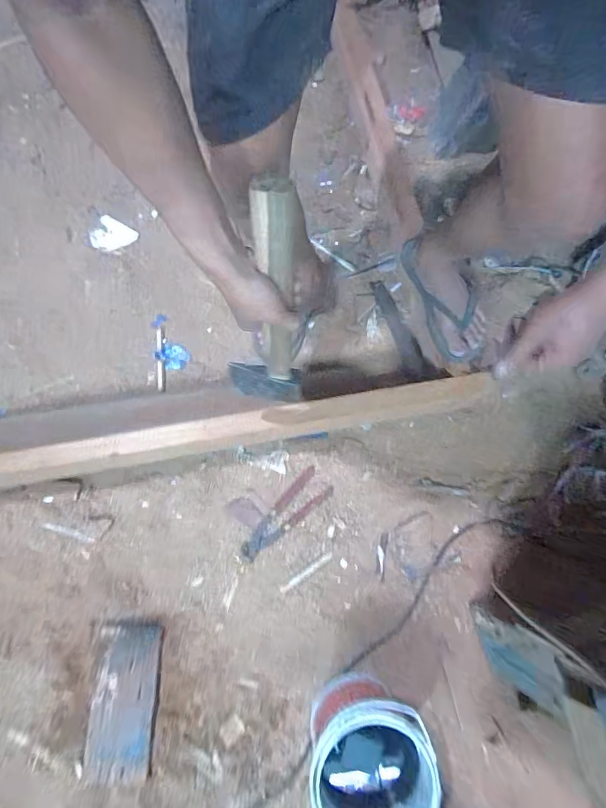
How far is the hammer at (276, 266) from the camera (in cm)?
57.6
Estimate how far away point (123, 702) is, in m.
0.803
